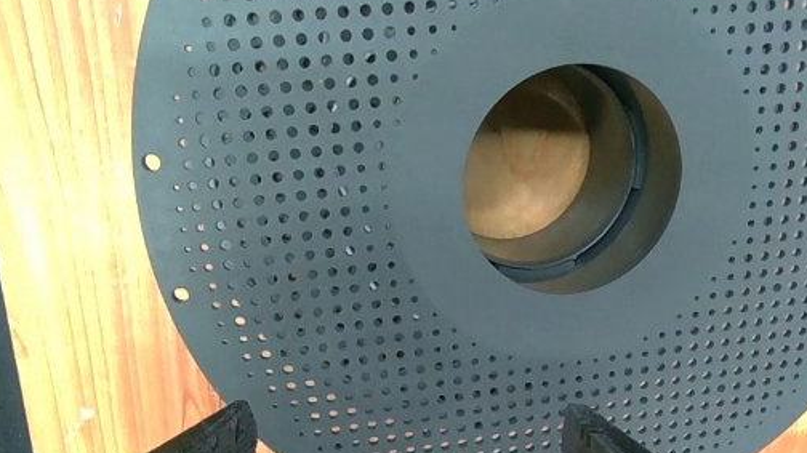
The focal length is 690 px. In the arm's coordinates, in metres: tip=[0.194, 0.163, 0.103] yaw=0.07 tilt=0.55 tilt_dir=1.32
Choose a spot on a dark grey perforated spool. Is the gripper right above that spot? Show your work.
Dark grey perforated spool: pixel (327, 63)
Spot straight below the gripper: (392, 368)
Offset right in the image ≈ -0.013 m
Offset up in the image ≈ 0.073 m
Image right, in the arm's axes = (cos(yaw), sin(yaw)) = (cos(0.07), sin(0.07)) = (0.998, 0.070)
Image up, in the arm's axes = (-sin(yaw), cos(yaw)) = (-0.070, 0.998)
Move = offset right * image right + offset up * image up = -0.013 * (0.998, 0.070) + 0.073 * (-0.070, 0.998) = (-0.018, 0.072) m
Target = tip + move = (0.194, 0.163) + (-0.018, 0.072) = (0.176, 0.235) m
Length of the move = sqrt((-0.018)^2 + 0.072^2) = 0.074 m
Lined up (within 0.02 m)? 0.074 >= 0.02, so no
